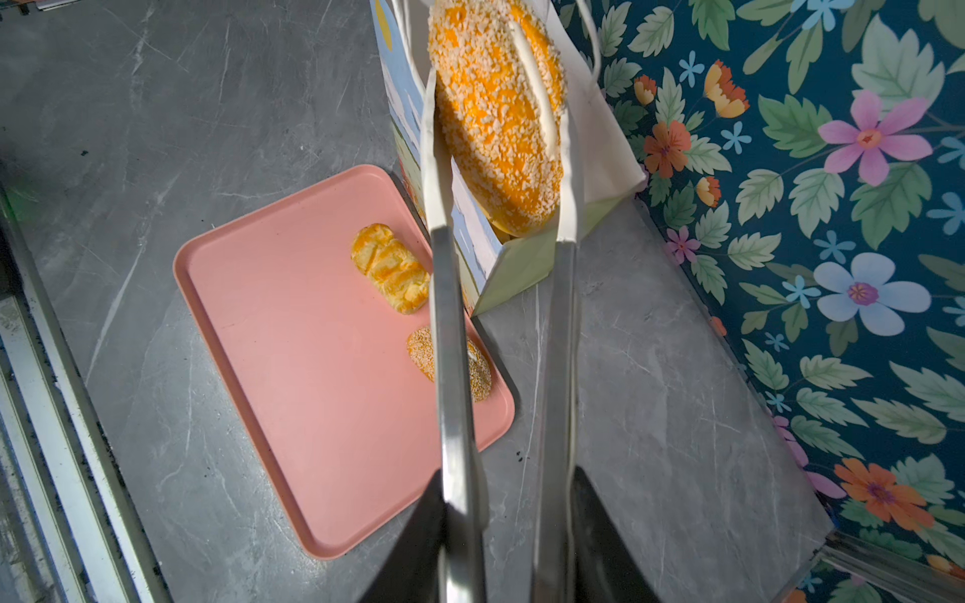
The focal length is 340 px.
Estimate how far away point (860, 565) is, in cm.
47.2
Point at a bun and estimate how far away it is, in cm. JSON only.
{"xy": [420, 340], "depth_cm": 40.1}
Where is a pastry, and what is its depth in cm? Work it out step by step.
Pixel: (387, 262)
Edges: (359, 232), (423, 304)
Apparent size = √((423 - 359)² + (304 - 232)²) = 96 px
Actual size ≈ 11.2 cm
Distance from the camera = focal length · actual size / apparent size = 340 · 11.2 / 96 = 39.7 cm
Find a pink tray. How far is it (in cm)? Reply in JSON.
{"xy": [333, 396], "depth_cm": 40.4}
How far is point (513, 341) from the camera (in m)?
0.461
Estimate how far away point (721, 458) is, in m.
0.478
